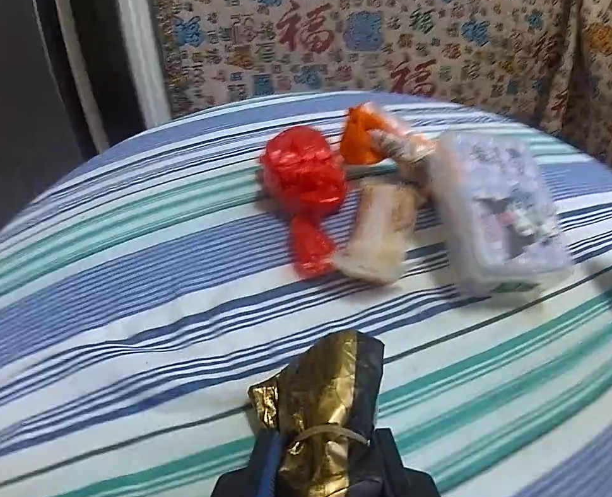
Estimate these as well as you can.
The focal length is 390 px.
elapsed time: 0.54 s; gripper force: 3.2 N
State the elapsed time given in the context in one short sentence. The elapsed time is 0.54 s.
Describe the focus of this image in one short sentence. The image is somewhat soft and blurry.
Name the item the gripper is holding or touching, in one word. Wrapper
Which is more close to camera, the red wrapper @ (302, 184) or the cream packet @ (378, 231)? the cream packet
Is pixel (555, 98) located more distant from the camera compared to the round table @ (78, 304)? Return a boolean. True
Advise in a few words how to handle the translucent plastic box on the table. Grip its sides gently, keep it level
